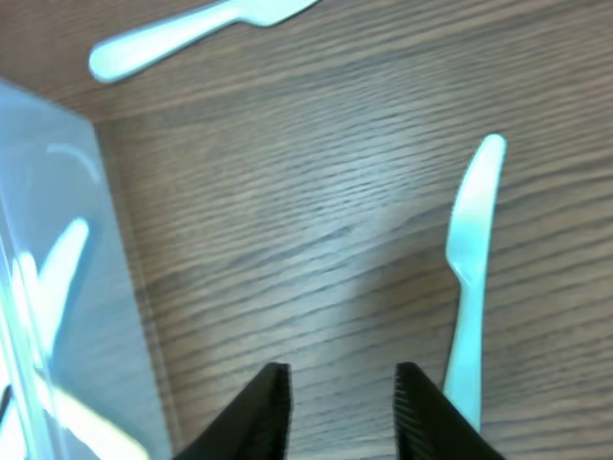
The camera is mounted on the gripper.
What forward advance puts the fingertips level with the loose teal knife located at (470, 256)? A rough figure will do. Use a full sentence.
The gripper's remaining advance to be level with the loose teal knife located at (470, 256) is 13 cm.
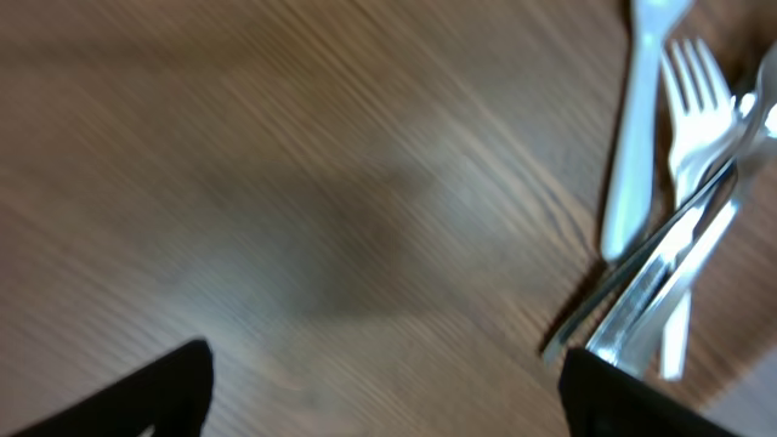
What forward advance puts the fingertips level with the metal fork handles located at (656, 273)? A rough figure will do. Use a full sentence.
The gripper's remaining advance to be level with the metal fork handles located at (656, 273) is 9 cm.
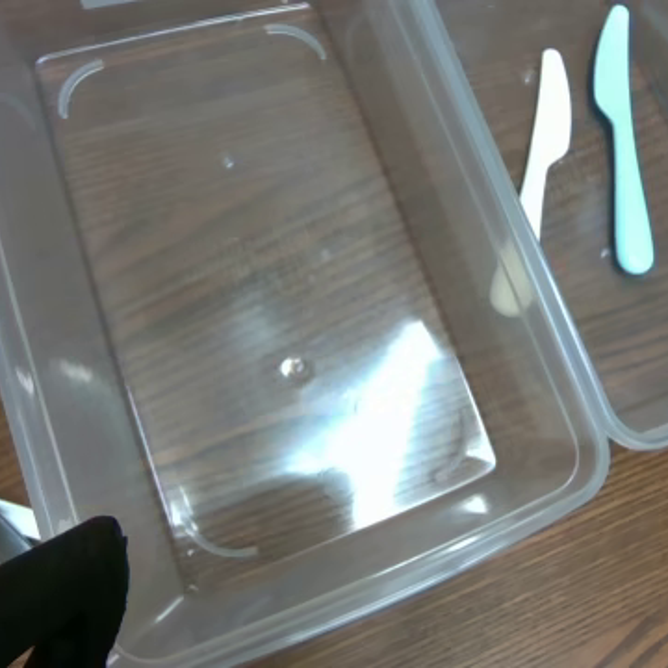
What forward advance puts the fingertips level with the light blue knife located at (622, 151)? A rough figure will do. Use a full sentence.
The gripper's remaining advance to be level with the light blue knife located at (622, 151) is 30 cm.
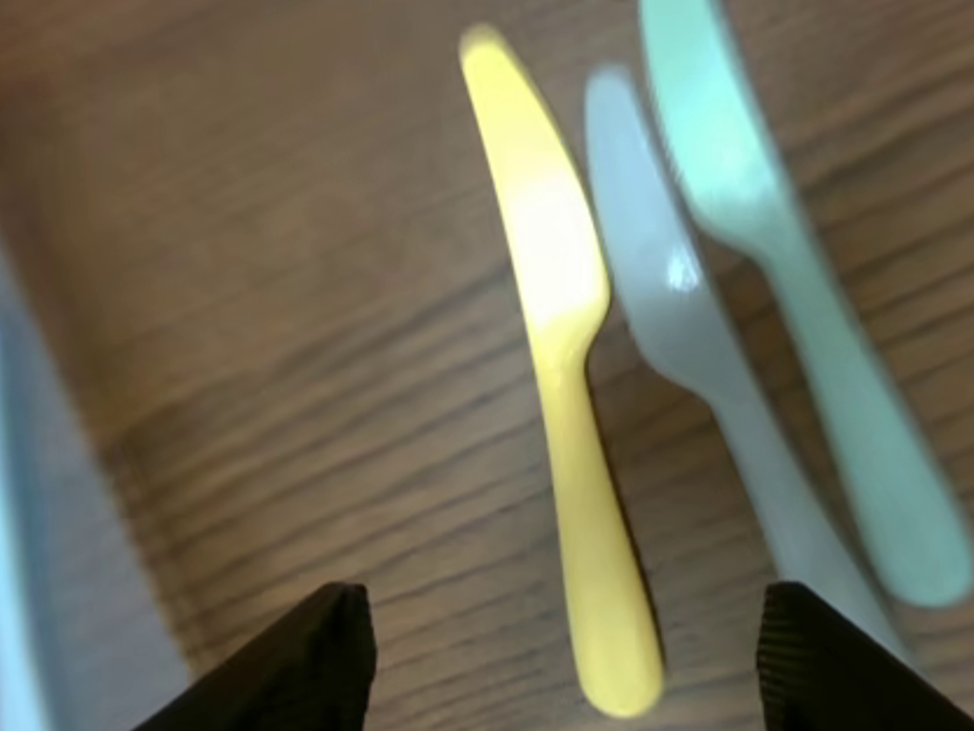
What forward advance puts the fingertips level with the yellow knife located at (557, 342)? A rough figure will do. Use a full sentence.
The gripper's remaining advance to be level with the yellow knife located at (557, 342) is 10 cm.
